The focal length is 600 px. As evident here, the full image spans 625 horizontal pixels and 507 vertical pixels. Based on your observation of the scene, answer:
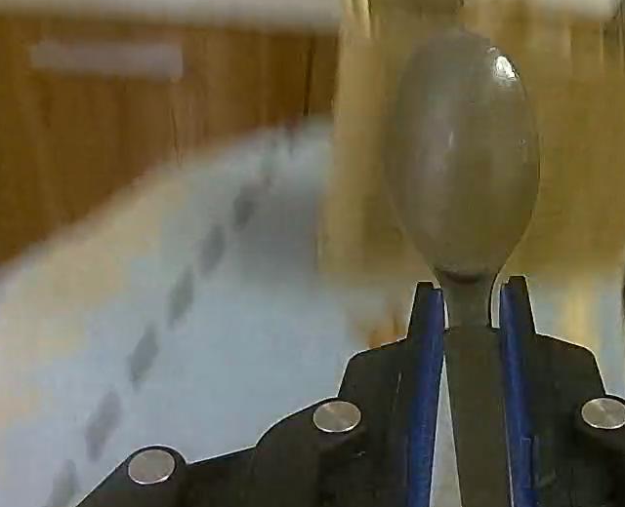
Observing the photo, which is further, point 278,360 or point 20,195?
point 20,195

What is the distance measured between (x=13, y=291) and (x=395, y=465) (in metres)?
0.288

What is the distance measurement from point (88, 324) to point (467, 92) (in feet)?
0.802

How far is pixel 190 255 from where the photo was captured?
0.335 meters

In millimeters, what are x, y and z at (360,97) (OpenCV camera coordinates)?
(20, -66, 248)

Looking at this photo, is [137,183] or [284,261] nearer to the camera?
[284,261]

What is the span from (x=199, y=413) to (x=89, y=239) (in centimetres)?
13.1

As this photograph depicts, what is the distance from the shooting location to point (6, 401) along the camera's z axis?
25.5 cm

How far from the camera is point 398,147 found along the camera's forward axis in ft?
0.395

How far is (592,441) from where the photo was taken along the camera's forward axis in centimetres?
7.6

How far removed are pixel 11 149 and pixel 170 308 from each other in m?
0.346

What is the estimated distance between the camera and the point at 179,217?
0.355m

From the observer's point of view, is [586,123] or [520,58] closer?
[520,58]

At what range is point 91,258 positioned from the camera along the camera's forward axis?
12.81 inches

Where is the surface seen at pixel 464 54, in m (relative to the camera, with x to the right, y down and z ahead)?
(0.028, -0.038, 0.107)

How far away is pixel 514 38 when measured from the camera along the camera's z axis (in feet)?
0.750

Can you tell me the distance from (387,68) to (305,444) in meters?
0.184

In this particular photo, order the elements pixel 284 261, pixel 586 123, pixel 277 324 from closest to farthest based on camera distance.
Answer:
pixel 586 123, pixel 277 324, pixel 284 261

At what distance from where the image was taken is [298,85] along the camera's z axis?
0.479m

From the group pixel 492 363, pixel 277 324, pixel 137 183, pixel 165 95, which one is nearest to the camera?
pixel 492 363

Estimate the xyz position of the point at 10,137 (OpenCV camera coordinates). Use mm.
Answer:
(-302, -96, 527)

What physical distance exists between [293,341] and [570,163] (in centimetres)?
16.3

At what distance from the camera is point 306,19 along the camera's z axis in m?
0.431
